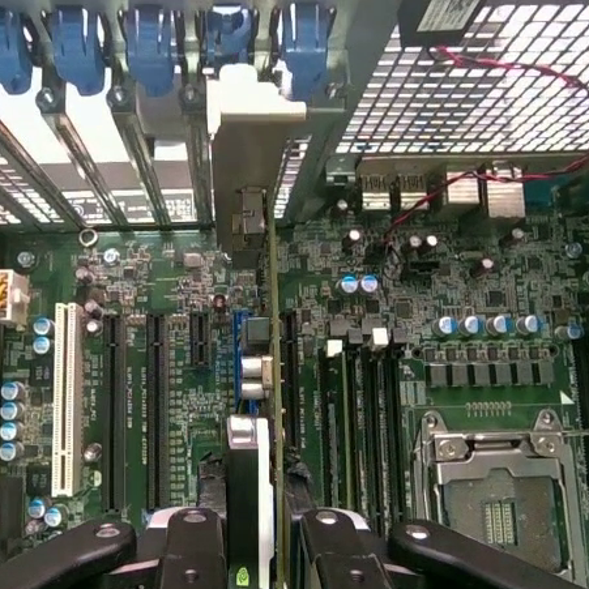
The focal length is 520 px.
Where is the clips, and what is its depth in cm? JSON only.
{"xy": [77, 46], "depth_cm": 15.3}
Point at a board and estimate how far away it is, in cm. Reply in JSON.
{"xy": [438, 301], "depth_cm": 28.4}
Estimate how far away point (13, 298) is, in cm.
26.1
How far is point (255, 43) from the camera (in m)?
0.160
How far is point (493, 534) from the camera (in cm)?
26.4
